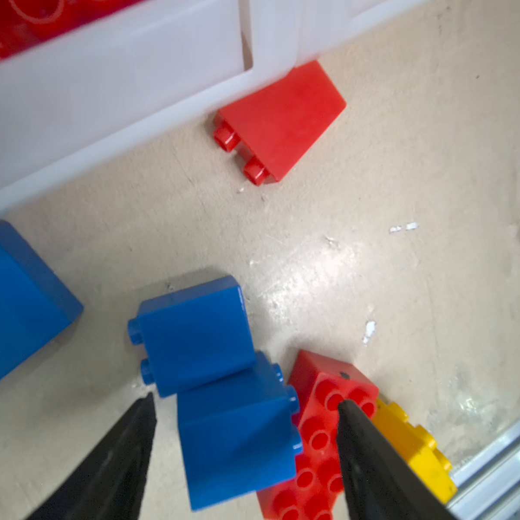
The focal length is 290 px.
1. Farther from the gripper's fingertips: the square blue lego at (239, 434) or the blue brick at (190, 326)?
The blue brick.
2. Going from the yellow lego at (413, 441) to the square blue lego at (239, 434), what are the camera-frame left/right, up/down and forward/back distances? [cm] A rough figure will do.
Left 7 cm, up 2 cm, back 2 cm.
